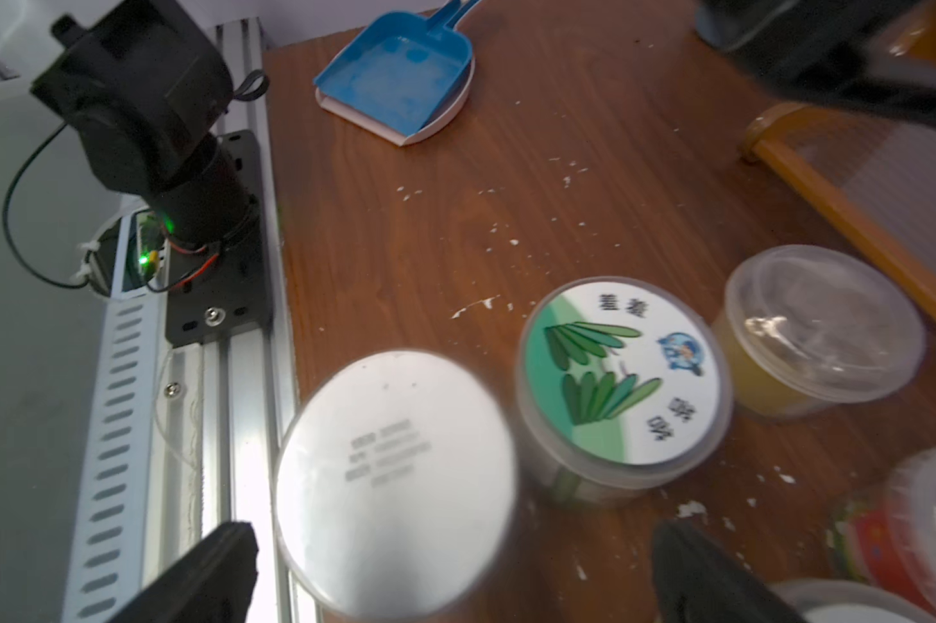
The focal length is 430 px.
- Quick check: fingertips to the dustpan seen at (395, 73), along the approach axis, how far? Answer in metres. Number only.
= 0.421
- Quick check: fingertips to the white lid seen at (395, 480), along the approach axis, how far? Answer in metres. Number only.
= 0.042
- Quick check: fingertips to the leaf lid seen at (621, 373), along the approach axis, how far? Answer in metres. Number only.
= 0.086
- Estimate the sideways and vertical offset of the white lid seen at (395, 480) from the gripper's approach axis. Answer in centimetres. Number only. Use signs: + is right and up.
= (-1.5, -2.7)
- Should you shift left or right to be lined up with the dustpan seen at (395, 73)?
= left
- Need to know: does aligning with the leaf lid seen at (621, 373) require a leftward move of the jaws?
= No.
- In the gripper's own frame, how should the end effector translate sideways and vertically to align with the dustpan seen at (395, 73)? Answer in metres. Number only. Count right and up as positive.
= (-0.046, 0.086)
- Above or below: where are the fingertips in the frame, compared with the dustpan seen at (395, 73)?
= Below.
